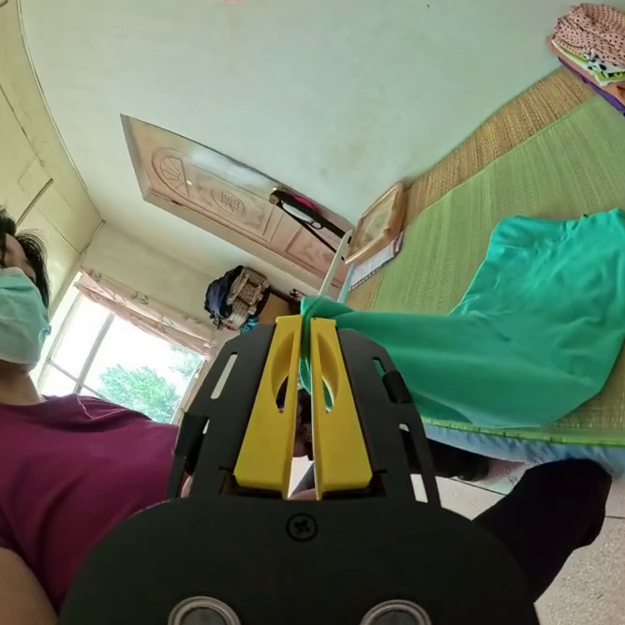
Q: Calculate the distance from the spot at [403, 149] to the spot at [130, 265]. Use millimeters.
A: The distance of the spot at [403, 149] from the spot at [130, 265] is about 3037mm.
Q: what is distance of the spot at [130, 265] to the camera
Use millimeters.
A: The spot at [130, 265] appears at a camera distance of 2629mm.
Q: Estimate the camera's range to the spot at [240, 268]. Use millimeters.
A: In camera coordinates, the spot at [240, 268] has a depth of 2239mm.
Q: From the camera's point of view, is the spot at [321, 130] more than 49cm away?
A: Yes
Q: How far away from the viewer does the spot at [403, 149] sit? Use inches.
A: The estimated depth of the spot at [403, 149] from the camera is 33in.
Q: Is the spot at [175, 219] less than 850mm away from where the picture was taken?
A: No
